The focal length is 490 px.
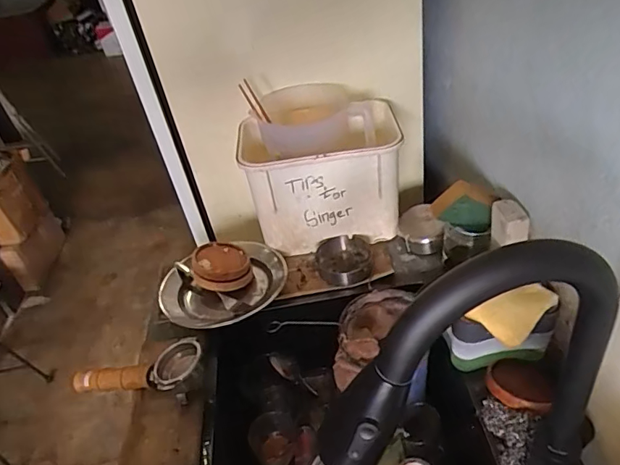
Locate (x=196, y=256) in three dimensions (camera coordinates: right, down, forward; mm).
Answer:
(-202, 42, 892)

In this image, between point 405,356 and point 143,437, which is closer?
point 405,356

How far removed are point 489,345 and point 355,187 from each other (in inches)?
13.57

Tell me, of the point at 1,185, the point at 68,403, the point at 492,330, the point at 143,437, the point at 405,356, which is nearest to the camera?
the point at 405,356

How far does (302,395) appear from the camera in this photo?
87.5cm

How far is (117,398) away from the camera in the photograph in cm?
192.8

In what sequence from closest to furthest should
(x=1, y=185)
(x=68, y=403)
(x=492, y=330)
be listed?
(x=492, y=330) → (x=68, y=403) → (x=1, y=185)

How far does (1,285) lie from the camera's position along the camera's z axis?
223.9 cm

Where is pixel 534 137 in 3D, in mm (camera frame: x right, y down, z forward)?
(288, -122, 610)

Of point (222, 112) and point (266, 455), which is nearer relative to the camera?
point (266, 455)

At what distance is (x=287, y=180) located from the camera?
0.812 meters

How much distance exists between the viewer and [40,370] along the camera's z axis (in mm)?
2123

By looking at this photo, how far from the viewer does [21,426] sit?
1.958m

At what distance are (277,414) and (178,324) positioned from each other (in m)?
0.229

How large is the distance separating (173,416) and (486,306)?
46.4cm

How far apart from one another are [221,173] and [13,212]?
6.046ft

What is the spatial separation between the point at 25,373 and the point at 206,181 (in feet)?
4.874

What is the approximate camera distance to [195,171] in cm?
106.7

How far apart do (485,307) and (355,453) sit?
332mm

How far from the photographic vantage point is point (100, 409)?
1903 millimetres

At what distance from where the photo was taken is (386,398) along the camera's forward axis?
0.326m

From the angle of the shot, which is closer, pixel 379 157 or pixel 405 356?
pixel 405 356

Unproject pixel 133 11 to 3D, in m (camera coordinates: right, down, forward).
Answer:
(-0.289, -0.363, 0.827)
